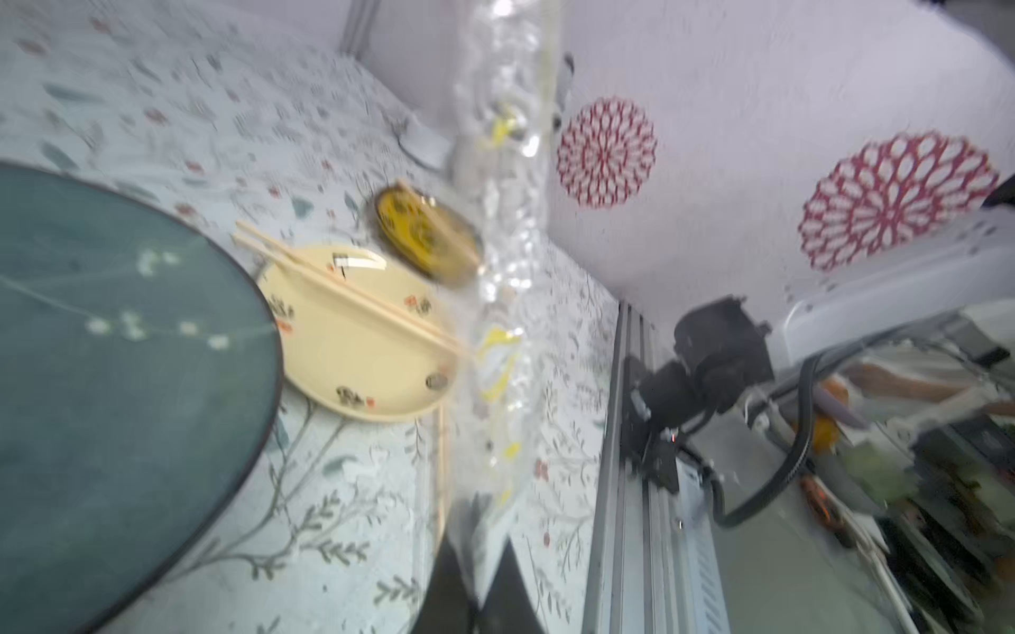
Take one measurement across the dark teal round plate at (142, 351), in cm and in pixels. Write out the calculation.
Physical size ≈ 18.0 cm
Edges: (141, 204), (141, 592)
Size in the image = 592 - 204 = 388 px
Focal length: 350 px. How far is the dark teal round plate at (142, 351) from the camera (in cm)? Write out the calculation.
Distance = focal length · physical size / size in the image = 350 · 18.0 / 388 = 16.2 cm
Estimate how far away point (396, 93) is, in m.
0.749
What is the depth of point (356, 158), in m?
0.435
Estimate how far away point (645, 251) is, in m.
0.674
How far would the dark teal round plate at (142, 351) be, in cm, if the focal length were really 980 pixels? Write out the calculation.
Distance = focal length · physical size / size in the image = 980 · 18.0 / 388 = 45.5 cm
